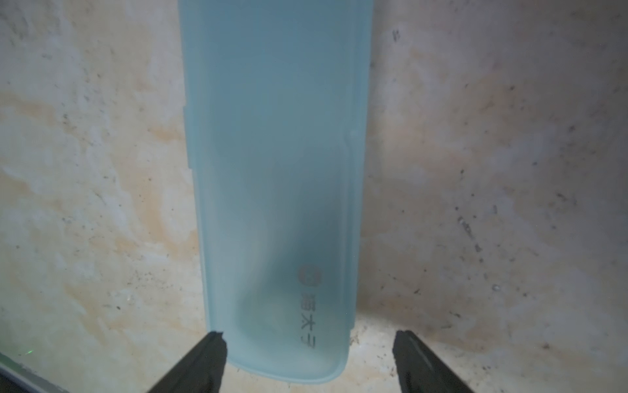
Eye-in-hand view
**Question:** I'm trying to aim at the shelved teal case at (275,58) — tell me the sideways and up/down shift. [mm]
**Answer:** Before approaching the shelved teal case at (275,58), the arm must first move 15 mm left and 99 mm up.

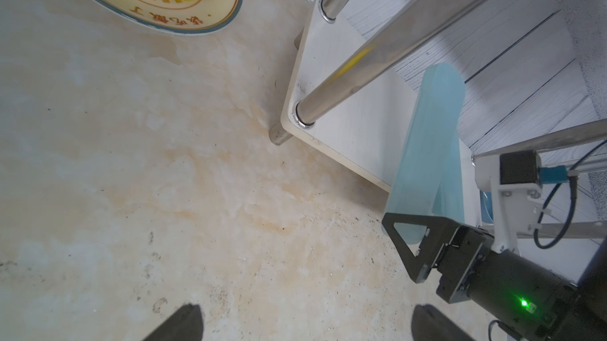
**Question:** I'm trying to aim at the plate at (200,16) — tell me the sideways and up/down shift. [mm]
**Answer:** Before approaching the plate at (200,16), the arm must first move 112 mm left and 128 mm up.

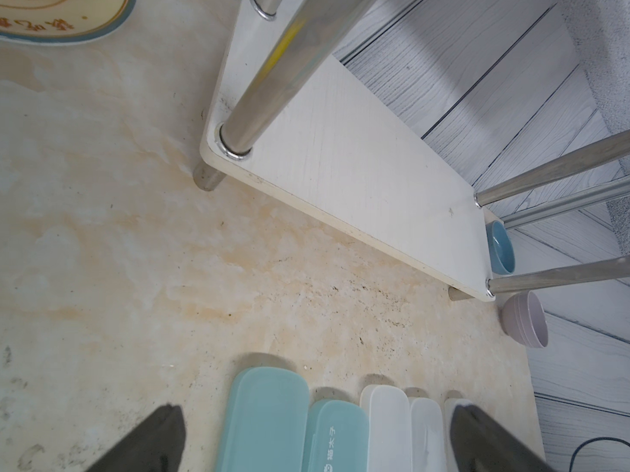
**Question:** I'm trying to aim at the plate at (61,17) — tell me the sideways and up/down shift. [mm]
**Answer:** Before approaching the plate at (61,17), the arm must first move 185 mm left and 136 mm up.

